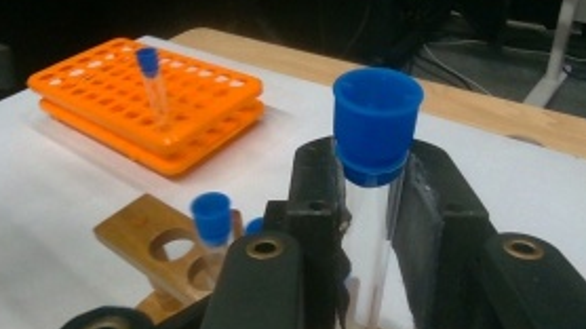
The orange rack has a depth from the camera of 45.6 cm.
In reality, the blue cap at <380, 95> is 1.3 cm wide.
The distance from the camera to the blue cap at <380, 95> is 7.3 cm.
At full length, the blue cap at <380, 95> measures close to 1.9 cm.
